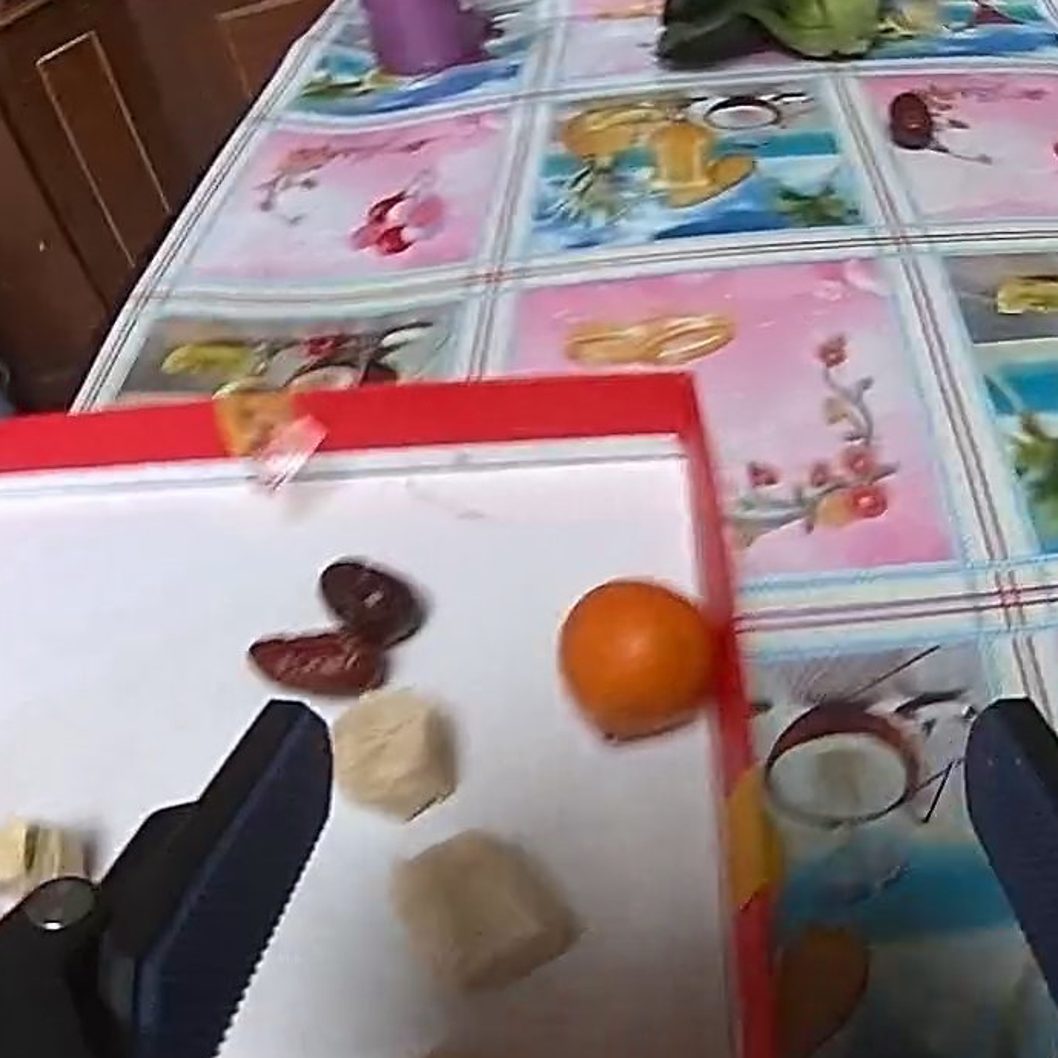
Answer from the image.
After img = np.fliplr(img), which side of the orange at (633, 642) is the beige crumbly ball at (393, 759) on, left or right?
right
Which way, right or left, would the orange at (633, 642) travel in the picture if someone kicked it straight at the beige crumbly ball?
left
